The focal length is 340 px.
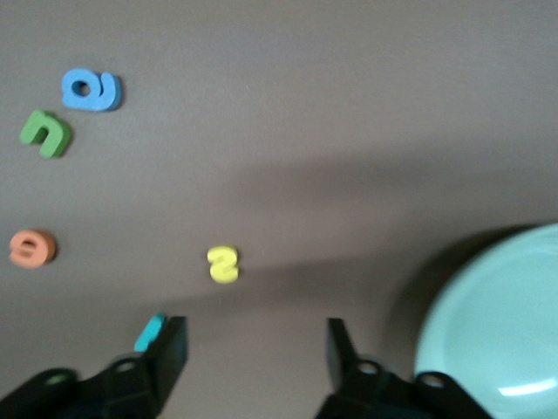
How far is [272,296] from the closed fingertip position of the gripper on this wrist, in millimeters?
83

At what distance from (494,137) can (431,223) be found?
0.070 metres

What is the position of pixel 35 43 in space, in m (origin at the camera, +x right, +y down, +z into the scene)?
(-0.155, -0.106, 0.211)

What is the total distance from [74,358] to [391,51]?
12.44 inches

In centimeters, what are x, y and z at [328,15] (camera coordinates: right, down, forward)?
(2.9, -12.2, 20.9)

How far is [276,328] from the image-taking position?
9.92 inches

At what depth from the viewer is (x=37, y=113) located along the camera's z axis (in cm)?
21.2

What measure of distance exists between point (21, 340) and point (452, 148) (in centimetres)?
34.2

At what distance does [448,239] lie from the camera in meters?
0.237

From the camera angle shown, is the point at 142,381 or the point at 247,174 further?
the point at 247,174

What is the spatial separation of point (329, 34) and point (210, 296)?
0.195 m

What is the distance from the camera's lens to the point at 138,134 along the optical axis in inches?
8.78

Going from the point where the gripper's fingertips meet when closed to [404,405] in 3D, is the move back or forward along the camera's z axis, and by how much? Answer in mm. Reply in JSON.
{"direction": "back", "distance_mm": 62}

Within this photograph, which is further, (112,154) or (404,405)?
(112,154)

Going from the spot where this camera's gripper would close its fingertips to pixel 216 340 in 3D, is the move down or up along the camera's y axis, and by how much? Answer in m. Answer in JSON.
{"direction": "down", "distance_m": 0.038}

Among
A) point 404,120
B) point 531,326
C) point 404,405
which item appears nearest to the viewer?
point 404,405

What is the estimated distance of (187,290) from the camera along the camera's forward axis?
0.805 feet

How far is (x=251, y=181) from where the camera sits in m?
0.229

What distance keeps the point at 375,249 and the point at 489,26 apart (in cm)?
15.9

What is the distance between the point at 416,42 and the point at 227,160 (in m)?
0.143

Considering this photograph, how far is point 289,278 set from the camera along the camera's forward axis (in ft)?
0.800

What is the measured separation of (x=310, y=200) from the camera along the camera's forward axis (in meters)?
0.232

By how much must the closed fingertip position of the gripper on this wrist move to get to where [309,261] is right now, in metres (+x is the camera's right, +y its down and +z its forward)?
(0.031, -0.024, 0.077)

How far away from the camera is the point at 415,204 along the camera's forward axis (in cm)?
23.2

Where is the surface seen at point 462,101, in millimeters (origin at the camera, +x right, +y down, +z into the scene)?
(119, -71, 219)

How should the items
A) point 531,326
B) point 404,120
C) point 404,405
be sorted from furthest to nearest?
1. point 531,326
2. point 404,120
3. point 404,405
